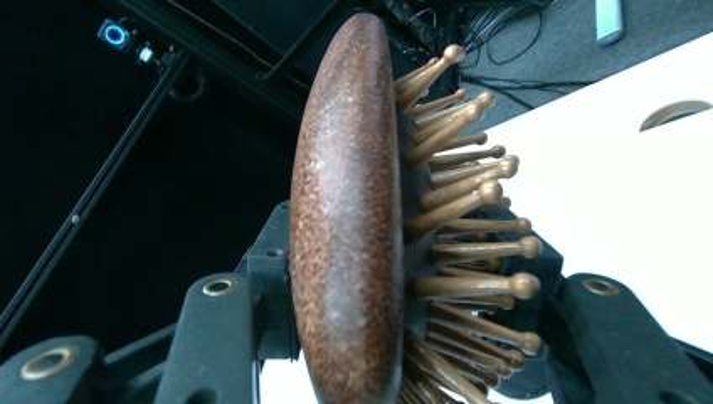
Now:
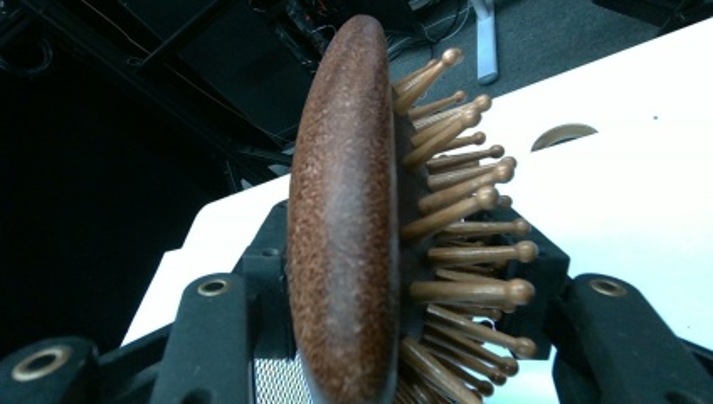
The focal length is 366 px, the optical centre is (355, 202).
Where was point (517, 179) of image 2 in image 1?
[623, 158]
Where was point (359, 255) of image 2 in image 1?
moved
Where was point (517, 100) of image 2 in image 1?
[627, 80]
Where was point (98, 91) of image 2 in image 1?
[236, 105]
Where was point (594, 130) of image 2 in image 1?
[709, 106]
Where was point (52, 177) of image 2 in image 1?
[211, 180]
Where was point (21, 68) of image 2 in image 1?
[185, 96]
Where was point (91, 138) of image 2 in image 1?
[235, 145]
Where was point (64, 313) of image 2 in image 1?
hidden
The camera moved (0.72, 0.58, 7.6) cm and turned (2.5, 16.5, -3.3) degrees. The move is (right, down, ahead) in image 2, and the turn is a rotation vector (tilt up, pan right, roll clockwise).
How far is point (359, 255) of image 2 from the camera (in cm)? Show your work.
Match in image 1: it moved, so can't triangulate
Depth by eye ≈ 5.5 cm
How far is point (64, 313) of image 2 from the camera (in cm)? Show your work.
Match in image 1: hidden, so can't triangulate
Depth by eye ≈ 105.1 cm
